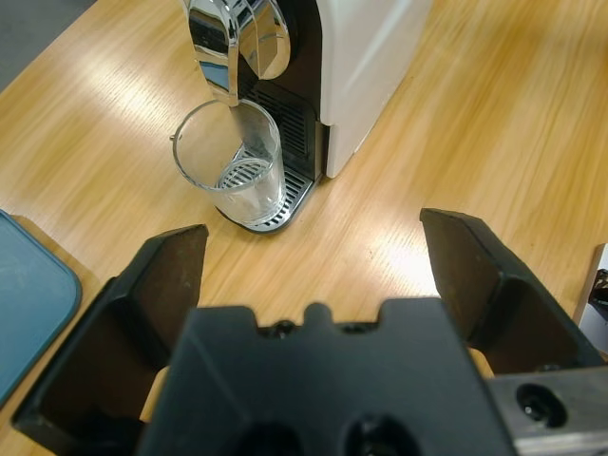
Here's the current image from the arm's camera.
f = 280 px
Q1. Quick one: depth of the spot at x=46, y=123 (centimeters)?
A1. Approx. 32.2 centimeters.

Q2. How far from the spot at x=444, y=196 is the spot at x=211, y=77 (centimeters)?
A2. Approx. 24.8 centimeters.

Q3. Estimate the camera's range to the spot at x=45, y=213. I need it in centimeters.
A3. Approx. 29.4 centimeters.

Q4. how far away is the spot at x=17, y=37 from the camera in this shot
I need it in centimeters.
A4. Approx. 136.8 centimeters.

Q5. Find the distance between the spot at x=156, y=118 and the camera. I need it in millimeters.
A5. Approx. 324 millimeters.

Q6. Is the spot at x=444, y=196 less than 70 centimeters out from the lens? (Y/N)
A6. Y.

